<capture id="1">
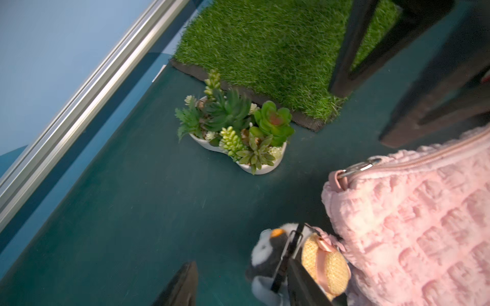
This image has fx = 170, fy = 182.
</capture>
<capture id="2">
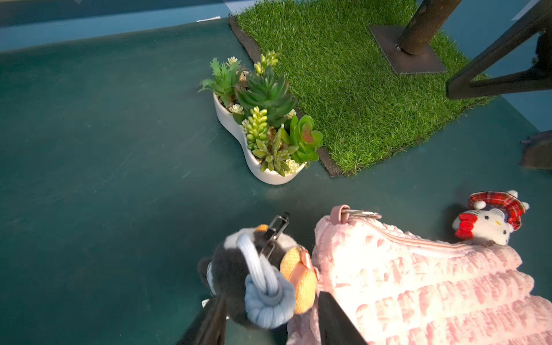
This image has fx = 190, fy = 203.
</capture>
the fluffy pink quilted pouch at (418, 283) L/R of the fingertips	right
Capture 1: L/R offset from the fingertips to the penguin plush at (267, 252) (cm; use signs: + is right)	2.0
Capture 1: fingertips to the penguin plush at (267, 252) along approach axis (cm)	2.9
